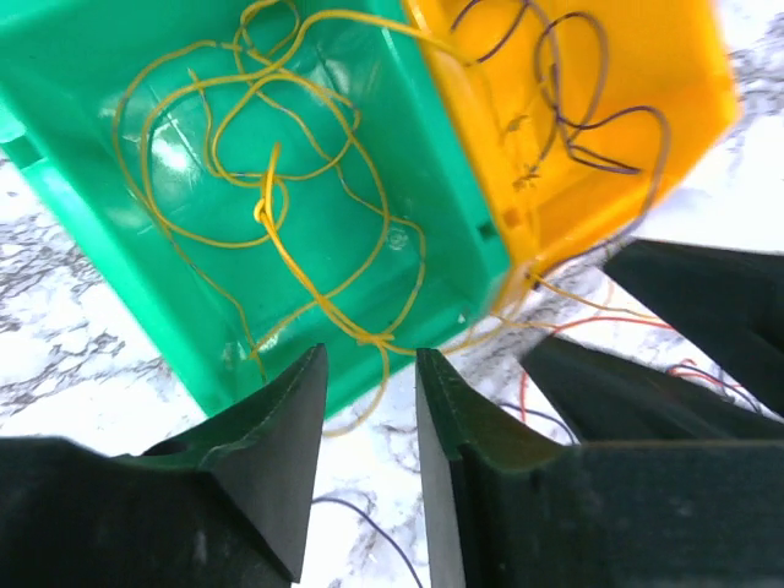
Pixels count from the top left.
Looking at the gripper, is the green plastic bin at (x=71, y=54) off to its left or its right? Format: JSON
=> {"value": "left"}
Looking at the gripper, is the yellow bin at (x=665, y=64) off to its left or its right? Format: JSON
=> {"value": "right"}
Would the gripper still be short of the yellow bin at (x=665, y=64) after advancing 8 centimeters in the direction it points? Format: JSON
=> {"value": true}
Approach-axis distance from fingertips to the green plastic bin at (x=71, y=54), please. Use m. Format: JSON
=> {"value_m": 0.071}
